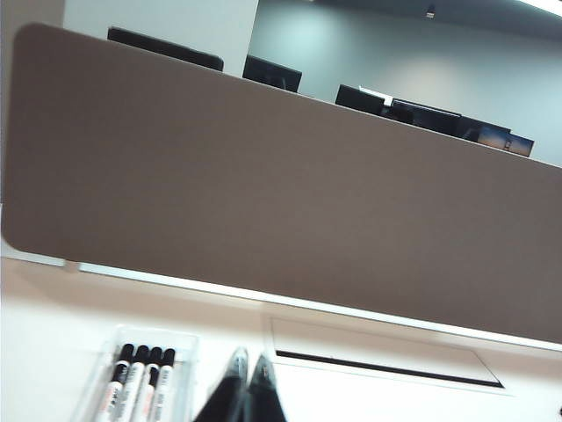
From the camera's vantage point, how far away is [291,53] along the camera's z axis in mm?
3602

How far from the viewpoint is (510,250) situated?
2.202 ft

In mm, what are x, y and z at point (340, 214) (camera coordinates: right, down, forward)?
(80, 3, 616)

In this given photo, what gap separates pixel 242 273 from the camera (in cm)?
64.2

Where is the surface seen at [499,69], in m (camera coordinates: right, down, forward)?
(1.803, -1.224, 3.429)

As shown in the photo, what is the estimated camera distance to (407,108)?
4.886 feet

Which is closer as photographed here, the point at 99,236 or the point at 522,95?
the point at 99,236

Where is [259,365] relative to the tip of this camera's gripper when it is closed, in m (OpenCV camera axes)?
(-0.029, 0.162, 0.428)

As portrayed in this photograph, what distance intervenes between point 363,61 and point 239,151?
10.945 feet

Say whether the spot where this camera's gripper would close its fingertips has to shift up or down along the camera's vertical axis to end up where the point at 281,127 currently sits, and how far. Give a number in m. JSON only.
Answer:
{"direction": "up", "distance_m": 0.155}

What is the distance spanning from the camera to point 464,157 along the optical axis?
1.963ft

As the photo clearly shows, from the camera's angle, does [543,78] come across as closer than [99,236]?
No

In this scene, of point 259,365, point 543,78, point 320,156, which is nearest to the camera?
point 259,365

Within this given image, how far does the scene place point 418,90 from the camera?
140.41 inches

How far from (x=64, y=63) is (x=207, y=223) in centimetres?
27.6

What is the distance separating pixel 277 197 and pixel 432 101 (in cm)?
338.6

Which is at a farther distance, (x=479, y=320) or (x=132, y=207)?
(x=479, y=320)

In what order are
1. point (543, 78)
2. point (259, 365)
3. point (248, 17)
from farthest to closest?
point (543, 78) → point (248, 17) → point (259, 365)

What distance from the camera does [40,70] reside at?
1.644 feet

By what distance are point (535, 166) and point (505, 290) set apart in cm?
22.8

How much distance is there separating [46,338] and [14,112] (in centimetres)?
29.0

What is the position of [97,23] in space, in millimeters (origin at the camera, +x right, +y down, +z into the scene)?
(-676, -670, 1421)

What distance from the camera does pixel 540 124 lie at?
3468mm

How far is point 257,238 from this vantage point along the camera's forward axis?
619mm

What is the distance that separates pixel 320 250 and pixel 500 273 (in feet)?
1.05

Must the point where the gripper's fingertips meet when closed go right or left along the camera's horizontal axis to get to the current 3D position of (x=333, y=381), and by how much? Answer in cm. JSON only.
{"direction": "right", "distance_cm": 6.9}

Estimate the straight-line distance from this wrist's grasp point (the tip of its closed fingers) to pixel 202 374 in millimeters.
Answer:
428
